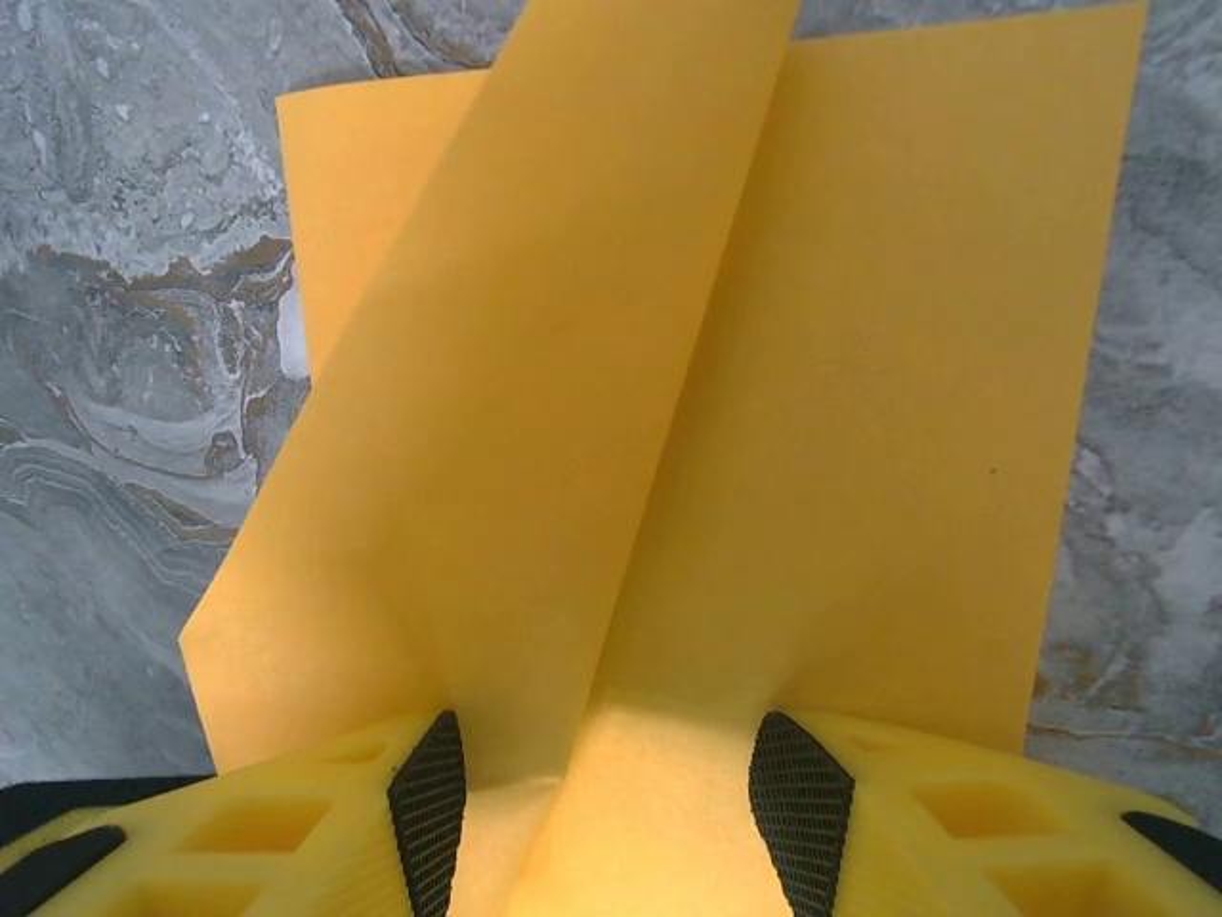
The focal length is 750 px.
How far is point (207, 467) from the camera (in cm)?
12.3
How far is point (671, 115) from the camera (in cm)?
7.3
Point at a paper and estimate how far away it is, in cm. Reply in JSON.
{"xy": [541, 497], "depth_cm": 8.8}
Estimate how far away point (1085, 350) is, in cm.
6.8
